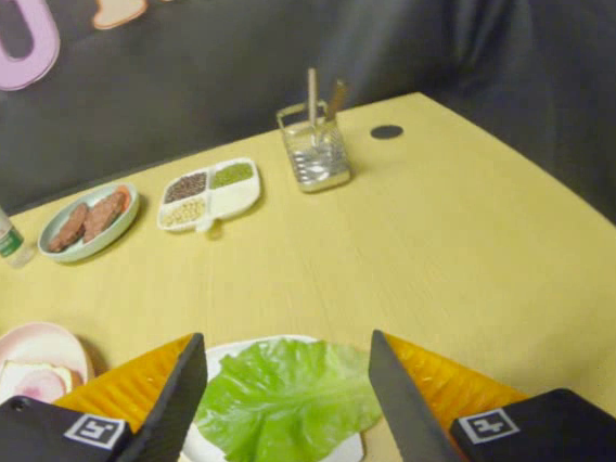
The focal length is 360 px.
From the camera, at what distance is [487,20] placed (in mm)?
598

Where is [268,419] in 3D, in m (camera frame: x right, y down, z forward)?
(-0.027, 0.161, 0.228)

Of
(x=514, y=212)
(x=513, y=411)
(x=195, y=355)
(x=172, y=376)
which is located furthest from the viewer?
(x=514, y=212)

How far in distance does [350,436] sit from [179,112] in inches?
29.68

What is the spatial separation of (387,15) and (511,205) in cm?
55.1

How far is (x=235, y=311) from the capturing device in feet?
1.105

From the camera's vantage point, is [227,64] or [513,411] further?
[227,64]

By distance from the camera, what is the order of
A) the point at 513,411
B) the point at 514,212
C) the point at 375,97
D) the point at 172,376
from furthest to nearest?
the point at 375,97 > the point at 514,212 > the point at 172,376 > the point at 513,411

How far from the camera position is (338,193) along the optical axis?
1.528 feet

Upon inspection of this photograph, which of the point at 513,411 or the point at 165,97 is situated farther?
the point at 165,97

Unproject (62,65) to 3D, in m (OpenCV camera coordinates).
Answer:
(-0.553, -0.413, 0.573)

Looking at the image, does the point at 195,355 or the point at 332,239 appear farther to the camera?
the point at 332,239

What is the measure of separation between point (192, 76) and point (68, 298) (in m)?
0.561

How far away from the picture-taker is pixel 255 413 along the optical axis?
23.3cm

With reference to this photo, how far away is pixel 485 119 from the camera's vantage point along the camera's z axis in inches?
31.20

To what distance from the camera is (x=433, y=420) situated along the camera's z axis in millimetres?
80

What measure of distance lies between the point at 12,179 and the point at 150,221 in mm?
609

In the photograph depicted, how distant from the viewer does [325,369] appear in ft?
0.838

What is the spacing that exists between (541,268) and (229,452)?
31.2 centimetres

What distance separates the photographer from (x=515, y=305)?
257 mm

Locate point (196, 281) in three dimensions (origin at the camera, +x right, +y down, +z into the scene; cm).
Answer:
(-12.5, 6.7, 38.5)

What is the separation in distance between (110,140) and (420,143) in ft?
2.234

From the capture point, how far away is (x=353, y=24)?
0.630 meters
